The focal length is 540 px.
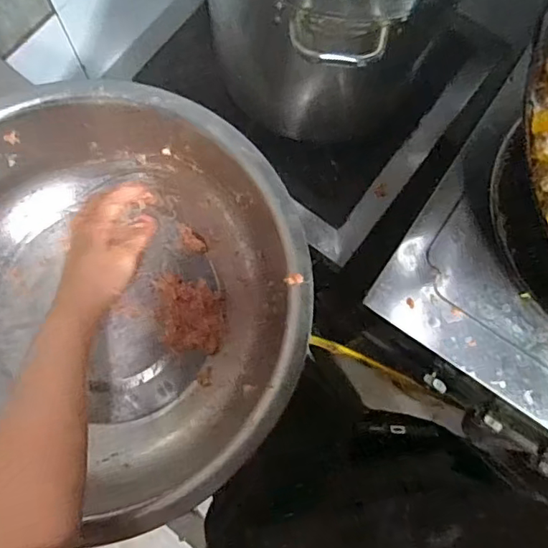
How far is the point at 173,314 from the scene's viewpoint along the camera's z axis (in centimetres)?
52.8

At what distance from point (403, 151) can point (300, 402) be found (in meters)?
0.491

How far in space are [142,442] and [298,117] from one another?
615mm

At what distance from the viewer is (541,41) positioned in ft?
1.732

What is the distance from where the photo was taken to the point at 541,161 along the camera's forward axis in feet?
1.758

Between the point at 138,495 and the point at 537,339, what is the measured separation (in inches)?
18.99

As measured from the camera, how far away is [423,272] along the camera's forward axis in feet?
2.187

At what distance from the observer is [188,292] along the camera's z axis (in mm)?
528

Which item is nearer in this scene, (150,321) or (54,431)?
(54,431)

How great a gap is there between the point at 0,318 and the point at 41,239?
88mm

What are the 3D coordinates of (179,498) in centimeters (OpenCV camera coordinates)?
(-7.2, 16.8, 41.2)

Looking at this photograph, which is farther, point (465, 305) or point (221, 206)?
point (465, 305)

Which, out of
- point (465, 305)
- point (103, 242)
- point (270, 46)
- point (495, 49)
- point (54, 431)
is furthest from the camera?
point (495, 49)

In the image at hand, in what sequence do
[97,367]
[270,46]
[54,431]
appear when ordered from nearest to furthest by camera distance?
[54,431] < [97,367] < [270,46]

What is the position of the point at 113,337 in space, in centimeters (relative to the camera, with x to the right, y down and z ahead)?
(-15.9, 6.1, 53.0)

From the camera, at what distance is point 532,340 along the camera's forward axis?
65.6cm

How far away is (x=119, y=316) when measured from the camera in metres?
0.534

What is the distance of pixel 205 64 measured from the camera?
1041 mm

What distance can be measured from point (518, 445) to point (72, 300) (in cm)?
64.5

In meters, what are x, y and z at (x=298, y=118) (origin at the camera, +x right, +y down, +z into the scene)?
(0.041, -0.270, 0.917)

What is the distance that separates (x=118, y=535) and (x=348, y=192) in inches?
28.85

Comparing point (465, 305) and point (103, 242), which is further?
point (465, 305)

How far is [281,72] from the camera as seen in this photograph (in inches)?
34.14
